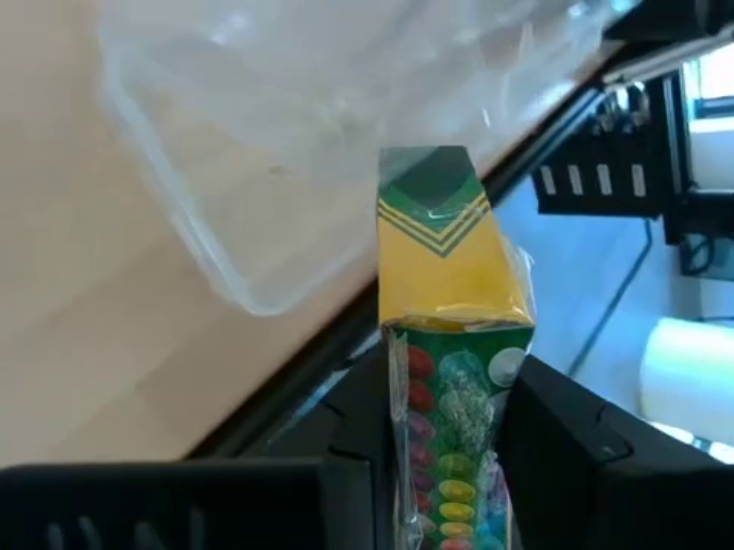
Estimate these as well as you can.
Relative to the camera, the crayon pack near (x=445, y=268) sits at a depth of 4 inches.
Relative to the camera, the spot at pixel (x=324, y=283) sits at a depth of 12 inches.
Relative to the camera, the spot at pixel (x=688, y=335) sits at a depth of 98 inches.
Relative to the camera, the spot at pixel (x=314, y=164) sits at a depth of 11 inches.
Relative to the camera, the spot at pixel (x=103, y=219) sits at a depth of 9 inches.
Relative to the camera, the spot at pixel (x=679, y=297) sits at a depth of 118 inches.
